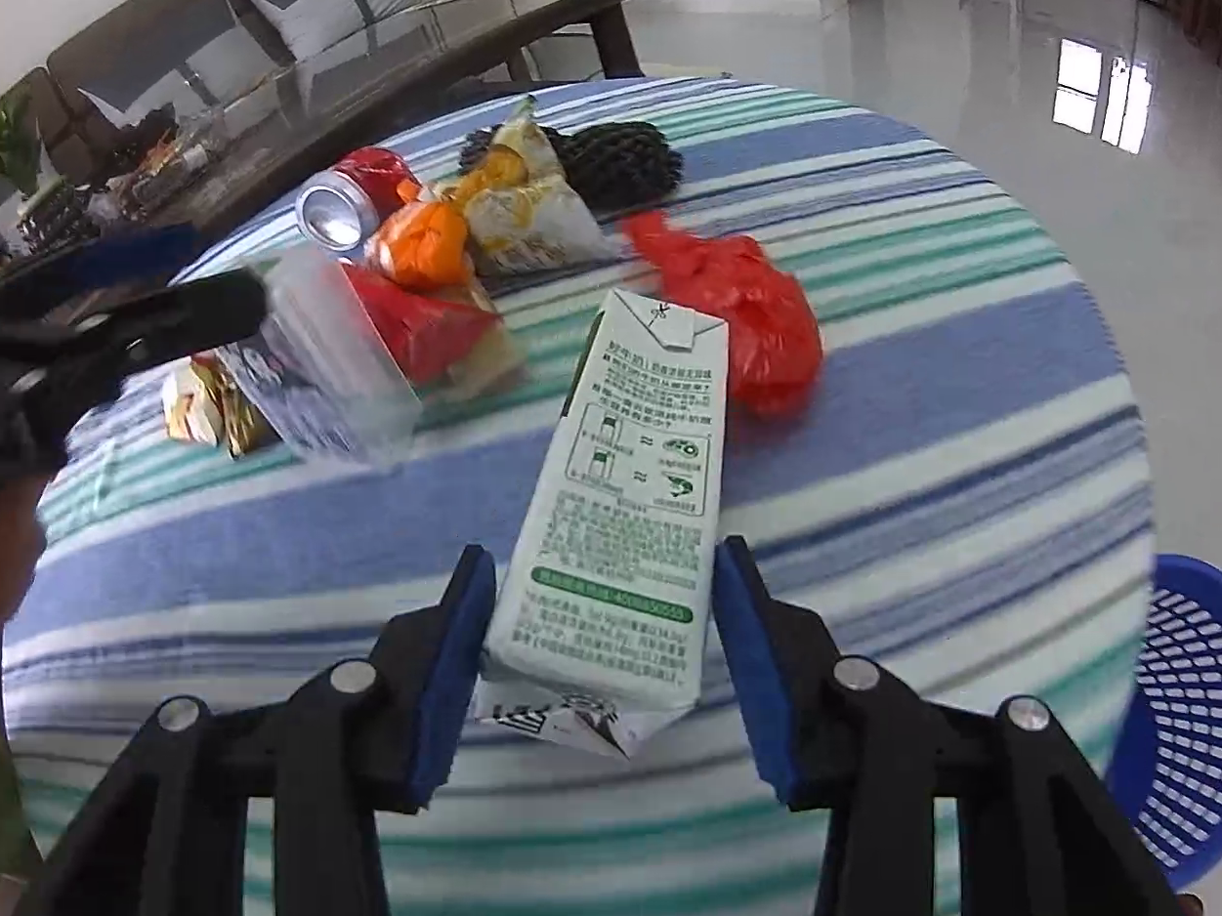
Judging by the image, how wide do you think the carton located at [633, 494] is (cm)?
4.1

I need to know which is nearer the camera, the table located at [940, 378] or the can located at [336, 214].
table

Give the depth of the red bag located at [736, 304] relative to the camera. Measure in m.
0.196

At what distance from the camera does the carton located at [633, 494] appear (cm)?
12.9

